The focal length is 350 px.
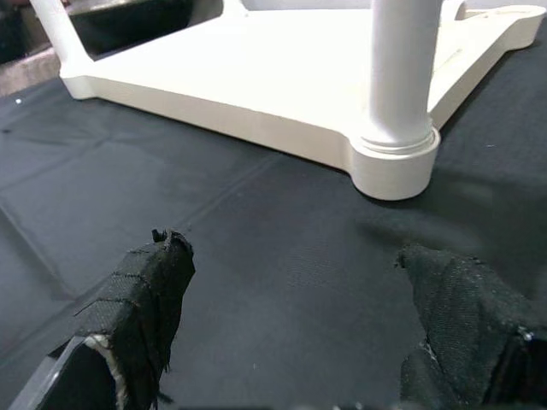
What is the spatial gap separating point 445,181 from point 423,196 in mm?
21

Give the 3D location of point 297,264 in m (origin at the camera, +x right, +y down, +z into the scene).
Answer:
(0.012, 0.034, 0.195)

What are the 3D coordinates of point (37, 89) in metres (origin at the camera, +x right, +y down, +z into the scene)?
(-0.399, -0.190, 0.583)

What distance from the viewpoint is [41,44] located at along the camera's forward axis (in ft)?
2.798

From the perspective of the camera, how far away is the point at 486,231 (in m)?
0.191

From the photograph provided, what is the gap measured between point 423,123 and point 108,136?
322 millimetres

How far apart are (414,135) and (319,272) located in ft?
0.321

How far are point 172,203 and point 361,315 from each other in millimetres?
162

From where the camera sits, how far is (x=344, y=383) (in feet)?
0.462

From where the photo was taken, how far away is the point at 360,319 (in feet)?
0.532

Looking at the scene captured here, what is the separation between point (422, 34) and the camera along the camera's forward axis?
17.3cm

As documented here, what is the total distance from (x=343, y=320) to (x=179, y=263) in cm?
9.7

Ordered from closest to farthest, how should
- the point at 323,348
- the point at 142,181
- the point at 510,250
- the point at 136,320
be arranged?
the point at 136,320 → the point at 323,348 → the point at 510,250 → the point at 142,181

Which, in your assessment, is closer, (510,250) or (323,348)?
(323,348)

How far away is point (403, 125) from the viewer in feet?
0.667

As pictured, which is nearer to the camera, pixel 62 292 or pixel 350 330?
pixel 350 330

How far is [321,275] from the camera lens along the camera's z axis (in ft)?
0.612

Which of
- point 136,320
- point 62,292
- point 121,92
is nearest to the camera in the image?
point 136,320

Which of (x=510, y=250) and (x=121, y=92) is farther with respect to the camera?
(x=121, y=92)

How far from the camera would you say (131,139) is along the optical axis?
363 mm

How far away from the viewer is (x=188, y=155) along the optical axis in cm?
31.7

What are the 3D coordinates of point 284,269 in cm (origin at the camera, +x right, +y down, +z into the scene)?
(0.4, 3.7, 19.4)

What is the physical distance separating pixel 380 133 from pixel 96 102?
417 millimetres
